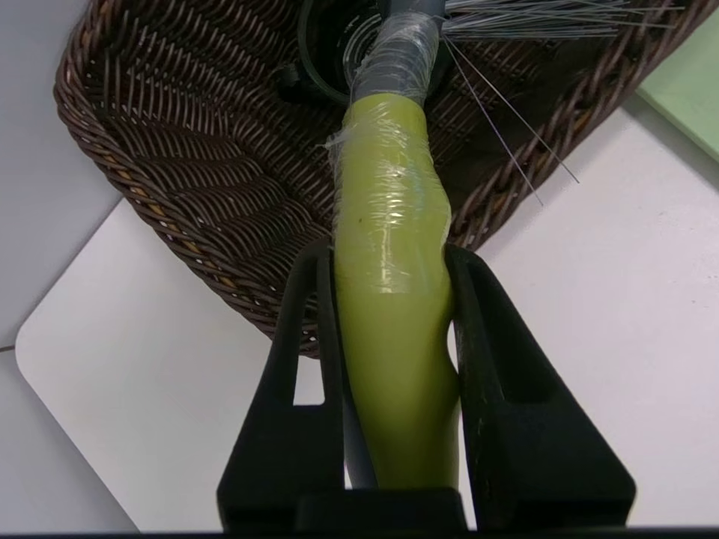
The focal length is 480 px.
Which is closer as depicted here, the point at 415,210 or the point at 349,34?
the point at 415,210

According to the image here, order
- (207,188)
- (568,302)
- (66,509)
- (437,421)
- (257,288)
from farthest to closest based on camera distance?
(66,509)
(568,302)
(207,188)
(257,288)
(437,421)

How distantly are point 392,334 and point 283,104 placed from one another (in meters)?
0.234

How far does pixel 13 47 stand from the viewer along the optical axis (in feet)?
0.699

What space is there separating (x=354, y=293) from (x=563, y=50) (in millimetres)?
209

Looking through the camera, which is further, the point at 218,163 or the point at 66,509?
the point at 66,509

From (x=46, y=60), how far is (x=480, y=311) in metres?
0.243

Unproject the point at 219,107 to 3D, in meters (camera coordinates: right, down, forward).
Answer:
(-0.088, -0.102, 0.302)

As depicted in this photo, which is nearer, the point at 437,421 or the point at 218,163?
the point at 437,421

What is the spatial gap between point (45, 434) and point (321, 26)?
0.347 metres

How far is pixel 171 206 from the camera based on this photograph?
0.215 m

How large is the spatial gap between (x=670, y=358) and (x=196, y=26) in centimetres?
30.8

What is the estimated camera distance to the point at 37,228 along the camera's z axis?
1.011ft

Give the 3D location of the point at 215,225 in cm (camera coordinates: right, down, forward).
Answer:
(-6.9, -2.1, 23.0)

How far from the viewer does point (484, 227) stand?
185 millimetres

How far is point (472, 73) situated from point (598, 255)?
0.123 metres

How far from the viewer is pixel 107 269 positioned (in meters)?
0.354

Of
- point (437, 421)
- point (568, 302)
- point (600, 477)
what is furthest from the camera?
point (568, 302)

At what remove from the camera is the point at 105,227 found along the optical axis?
354 millimetres

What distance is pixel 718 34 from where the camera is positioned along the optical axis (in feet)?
0.815

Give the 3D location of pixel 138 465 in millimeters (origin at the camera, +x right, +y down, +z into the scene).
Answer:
(-163, 144, 350)

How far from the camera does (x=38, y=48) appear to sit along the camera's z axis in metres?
0.222

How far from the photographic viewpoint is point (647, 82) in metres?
0.255
